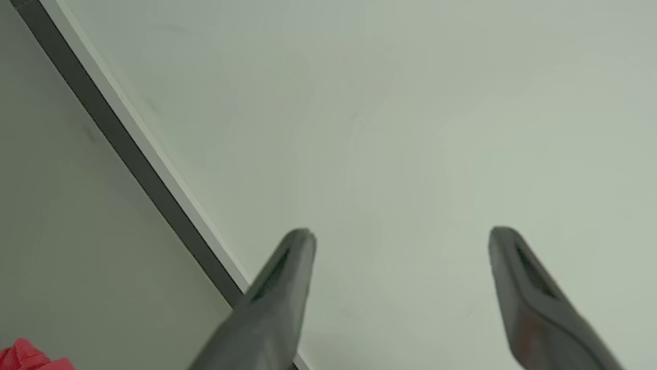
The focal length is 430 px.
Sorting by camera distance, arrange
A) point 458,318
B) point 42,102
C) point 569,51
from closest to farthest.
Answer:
1. point 569,51
2. point 42,102
3. point 458,318

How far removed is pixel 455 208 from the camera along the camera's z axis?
694 mm

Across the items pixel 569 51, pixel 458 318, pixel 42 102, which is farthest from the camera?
pixel 458 318

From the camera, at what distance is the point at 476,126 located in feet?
2.049

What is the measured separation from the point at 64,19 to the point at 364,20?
41.5 centimetres

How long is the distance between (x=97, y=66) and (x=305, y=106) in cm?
30.3

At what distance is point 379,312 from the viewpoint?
0.824 meters

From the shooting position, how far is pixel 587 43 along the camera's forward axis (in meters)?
0.545

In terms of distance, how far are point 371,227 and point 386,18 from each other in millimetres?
334

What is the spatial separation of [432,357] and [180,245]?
0.536 metres

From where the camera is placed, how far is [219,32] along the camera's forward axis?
0.630 metres

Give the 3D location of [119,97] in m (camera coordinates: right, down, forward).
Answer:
(-0.307, -0.130, 0.694)

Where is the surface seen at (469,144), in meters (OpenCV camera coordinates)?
(0.214, -0.063, 0.639)

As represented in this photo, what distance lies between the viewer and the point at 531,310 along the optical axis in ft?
0.245

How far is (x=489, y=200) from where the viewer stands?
0.675 m

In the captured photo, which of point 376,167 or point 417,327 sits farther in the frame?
point 417,327

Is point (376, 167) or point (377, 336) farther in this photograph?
point (377, 336)

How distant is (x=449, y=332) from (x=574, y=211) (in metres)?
0.339

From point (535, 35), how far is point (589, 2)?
0.248 feet

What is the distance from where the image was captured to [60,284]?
0.594 m

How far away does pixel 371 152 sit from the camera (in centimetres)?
67.3

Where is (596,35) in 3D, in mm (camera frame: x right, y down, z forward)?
(357, -201, 539)
